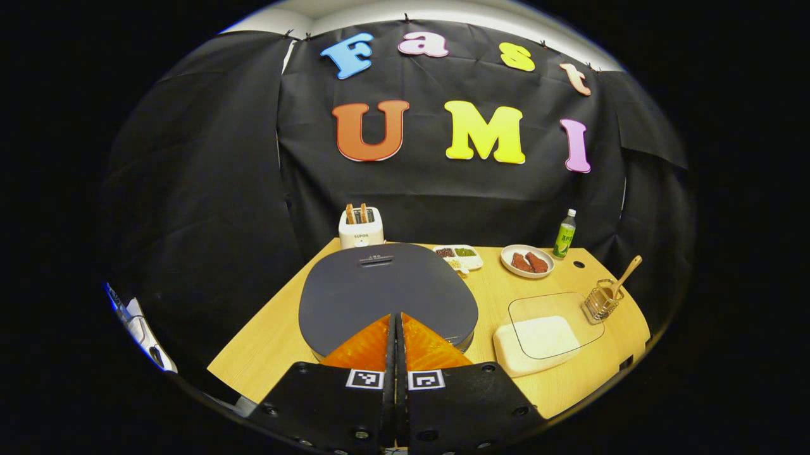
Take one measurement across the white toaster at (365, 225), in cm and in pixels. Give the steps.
Actual size ~ 12.2 cm
Edge pixels: (338, 229), (381, 224)
Size in pixels = sqrt((381 - 338)**2 + (229 - 224)**2) = 43 px
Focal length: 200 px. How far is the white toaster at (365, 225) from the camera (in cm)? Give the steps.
Distance = focal length * actual size / size in pixels = 200 * 12.2 / 43 = 56.7 cm
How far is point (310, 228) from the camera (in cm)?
88.8
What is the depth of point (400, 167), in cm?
74.4
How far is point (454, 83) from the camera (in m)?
0.584
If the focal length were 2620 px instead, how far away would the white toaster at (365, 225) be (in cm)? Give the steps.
Distance = focal length * actual size / size in pixels = 2620 * 12.2 / 43 = 743.3 cm
